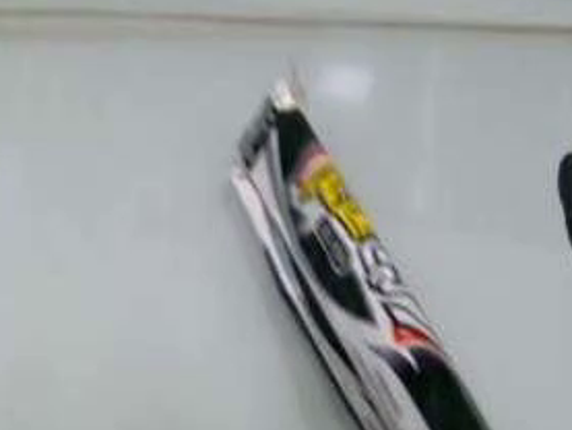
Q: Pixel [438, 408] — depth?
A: Maybe 17.6 cm.
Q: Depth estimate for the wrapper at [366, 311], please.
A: The camera is 20.4 cm from the wrapper at [366, 311].
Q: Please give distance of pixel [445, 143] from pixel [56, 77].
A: Somewhere around 21.2 cm.
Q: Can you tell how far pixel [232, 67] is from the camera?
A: 37.0 cm, roughly.
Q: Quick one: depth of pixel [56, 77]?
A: About 36.8 cm.
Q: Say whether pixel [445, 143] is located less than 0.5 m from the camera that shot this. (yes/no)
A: Yes.
